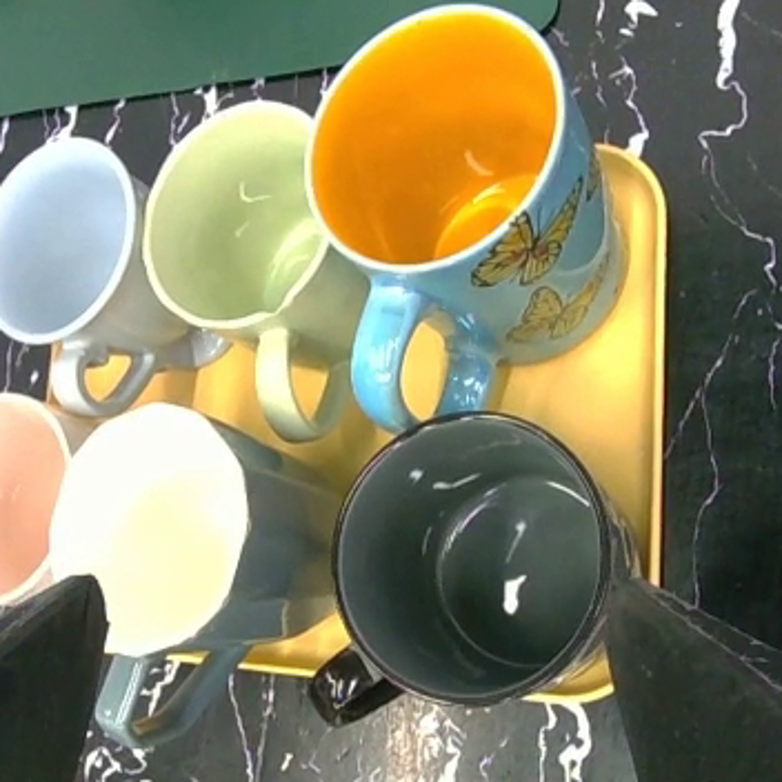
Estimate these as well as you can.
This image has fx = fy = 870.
**If you covered the half of the photo that doesn't show the part of the yellow tray @ <598, 396>, which half would stay visible, left or right?**
Right.

**If a divider is placed between the pink ceramic mug @ <1, 460> and the dark grey mug @ <483, 552>, on which side of it in the image does the dark grey mug @ <483, 552> end up, left or right?**
Right.

**If the image were flipped vertically, which would be further left, the pink ceramic mug @ <1, 460> or the dark grey mug @ <483, 552>?**
The pink ceramic mug.

**Sliding the camera sideways to centre the yellow tray @ <598, 396>, which way should it move, right or left?**
Right.

